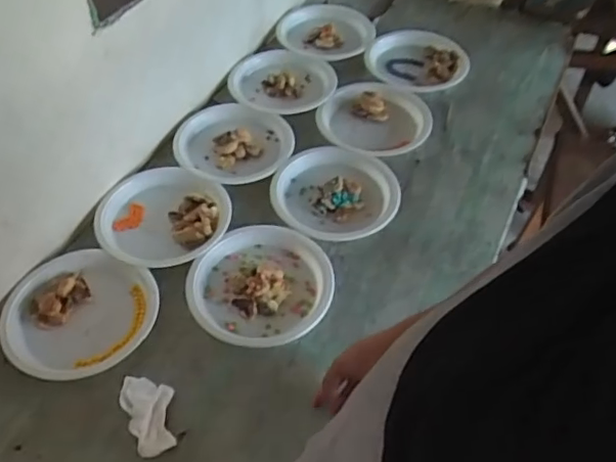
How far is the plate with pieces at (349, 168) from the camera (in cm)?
96.7
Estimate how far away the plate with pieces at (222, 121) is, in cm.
105.1
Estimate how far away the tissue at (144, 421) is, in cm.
71.5
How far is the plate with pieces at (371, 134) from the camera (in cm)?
110.4
